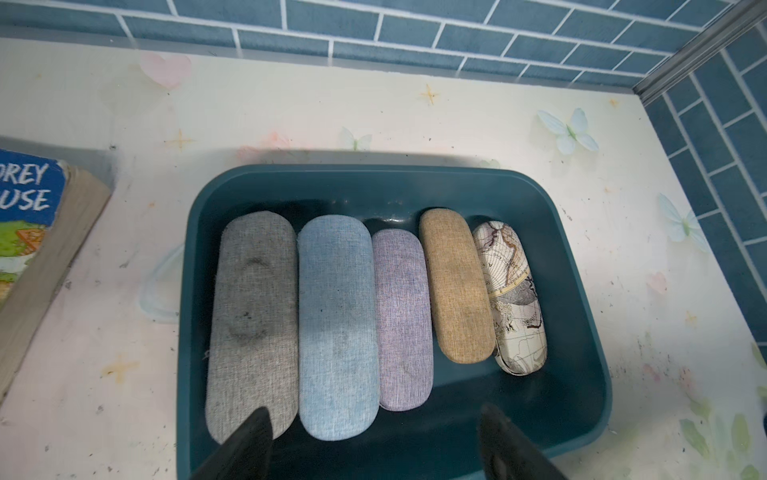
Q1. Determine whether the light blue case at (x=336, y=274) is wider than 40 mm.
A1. Yes.

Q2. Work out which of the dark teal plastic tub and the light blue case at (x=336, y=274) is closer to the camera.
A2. light blue case

